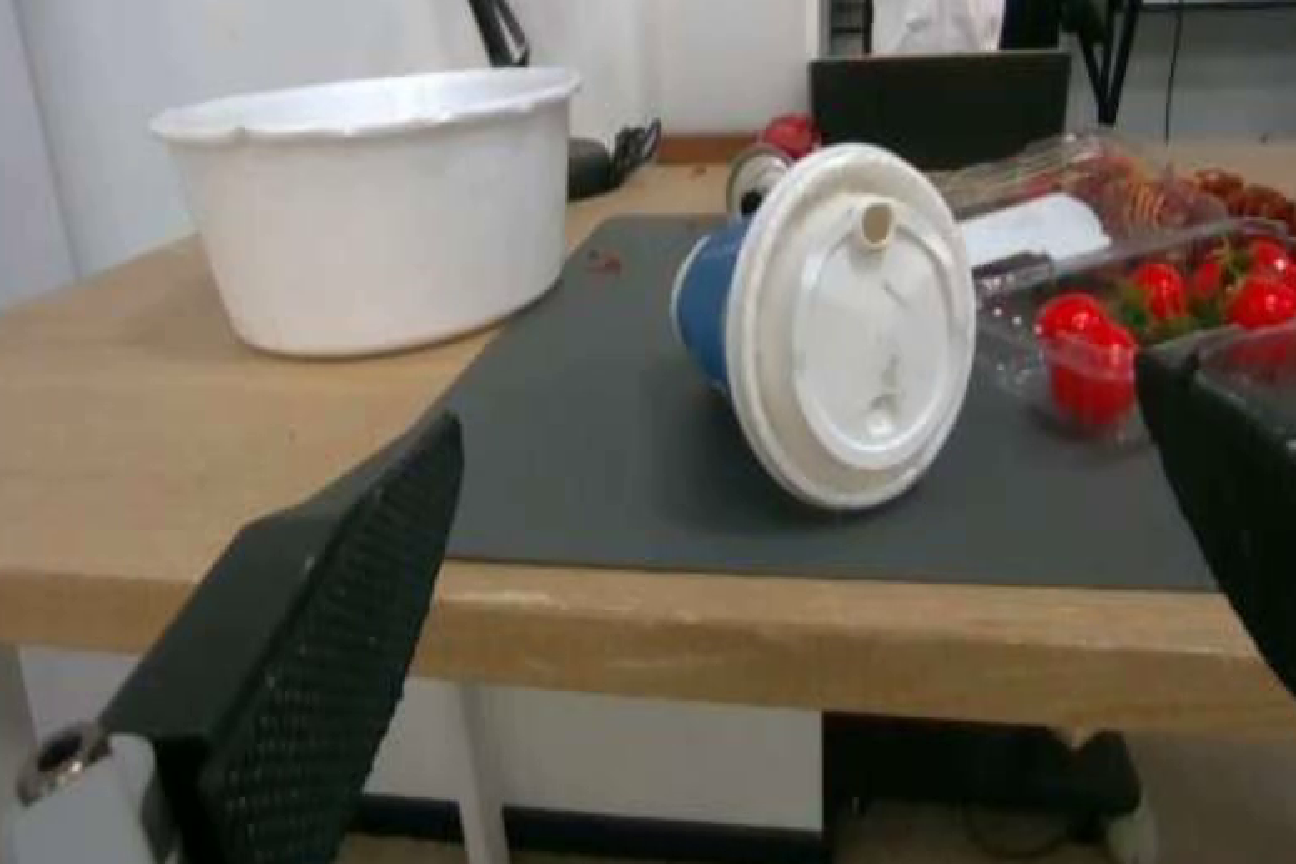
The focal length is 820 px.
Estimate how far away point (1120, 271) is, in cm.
38.6
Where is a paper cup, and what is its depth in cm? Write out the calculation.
Pixel: (824, 321)
Opposite edges: (730, 402), (967, 255)
Size in pixels = √((967 - 730)² + (402 - 255)²) = 279 px
Real size ≈ 8.8 cm
Distance = focal length · real size / size in pixels = 820 · 8.8 / 279 = 25.9 cm
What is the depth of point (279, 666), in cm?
7.3
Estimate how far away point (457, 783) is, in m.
1.071
